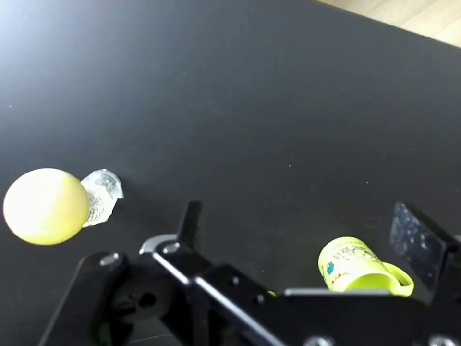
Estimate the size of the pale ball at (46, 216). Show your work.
Real span: about 7.2 cm
Edge pixels: (46, 168), (46, 244)
Apparent span = 244 - 168 = 76 px
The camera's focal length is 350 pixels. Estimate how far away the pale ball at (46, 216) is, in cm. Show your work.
Distance from the camera = focal length * real span / apparent span = 350 * 7.2 / 76 = 33.2 cm
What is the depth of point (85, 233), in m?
0.515
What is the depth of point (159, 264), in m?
0.110
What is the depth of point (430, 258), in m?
0.131
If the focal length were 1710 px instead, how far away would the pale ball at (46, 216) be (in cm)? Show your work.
Distance from the camera = focal length * real span / apparent span = 1710 * 7.2 / 76 = 162.0 cm
